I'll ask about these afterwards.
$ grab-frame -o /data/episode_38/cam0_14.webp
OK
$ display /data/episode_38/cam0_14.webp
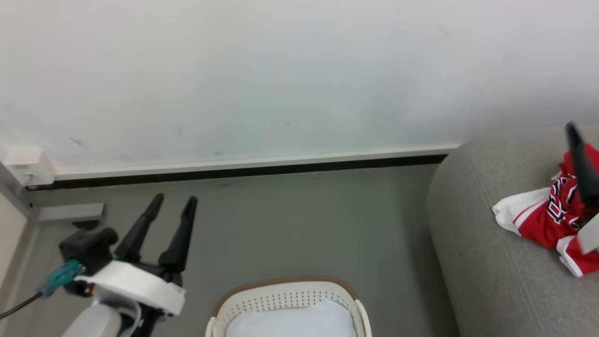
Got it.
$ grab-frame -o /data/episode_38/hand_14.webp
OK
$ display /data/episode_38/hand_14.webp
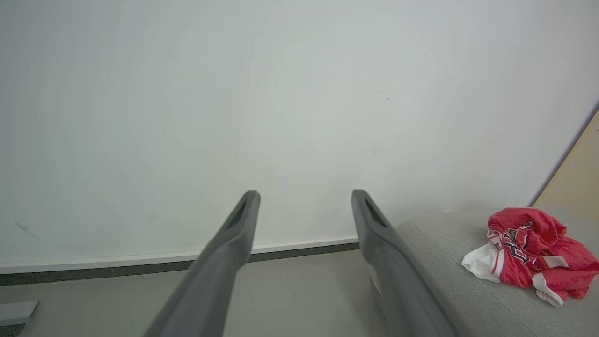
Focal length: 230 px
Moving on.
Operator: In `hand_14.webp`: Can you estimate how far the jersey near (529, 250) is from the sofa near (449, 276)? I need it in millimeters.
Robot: 157 millimeters
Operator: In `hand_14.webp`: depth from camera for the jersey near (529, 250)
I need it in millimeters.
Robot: 432 millimeters
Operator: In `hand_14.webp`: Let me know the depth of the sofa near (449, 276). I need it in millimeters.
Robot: 485 millimeters
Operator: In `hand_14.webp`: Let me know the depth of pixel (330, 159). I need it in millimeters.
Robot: 695 millimeters
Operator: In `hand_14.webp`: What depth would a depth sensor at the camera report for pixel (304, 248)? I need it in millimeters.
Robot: 837 millimeters
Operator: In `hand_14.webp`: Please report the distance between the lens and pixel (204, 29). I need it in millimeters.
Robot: 438 millimeters
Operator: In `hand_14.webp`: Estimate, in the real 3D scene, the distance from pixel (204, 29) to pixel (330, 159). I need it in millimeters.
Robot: 446 millimeters
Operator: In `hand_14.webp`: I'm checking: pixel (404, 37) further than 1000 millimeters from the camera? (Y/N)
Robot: N
